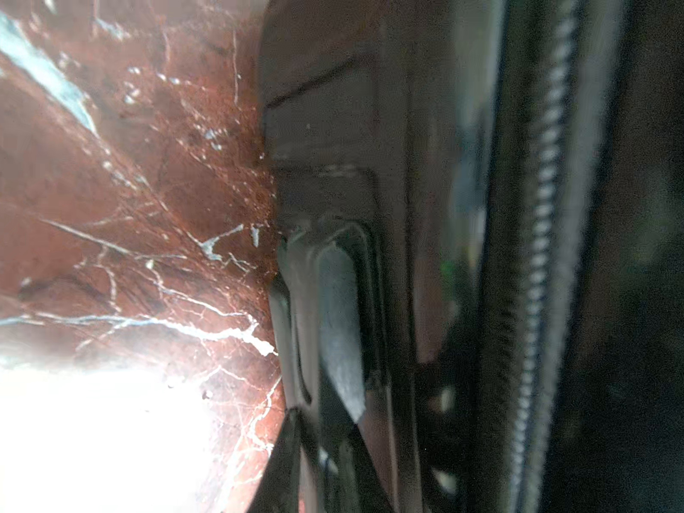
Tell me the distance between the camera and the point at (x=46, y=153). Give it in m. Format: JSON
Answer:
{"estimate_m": 0.081}
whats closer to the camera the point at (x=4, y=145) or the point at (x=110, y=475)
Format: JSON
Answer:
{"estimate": "point at (x=4, y=145)"}
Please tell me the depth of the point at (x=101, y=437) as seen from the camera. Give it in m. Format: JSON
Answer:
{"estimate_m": 0.103}
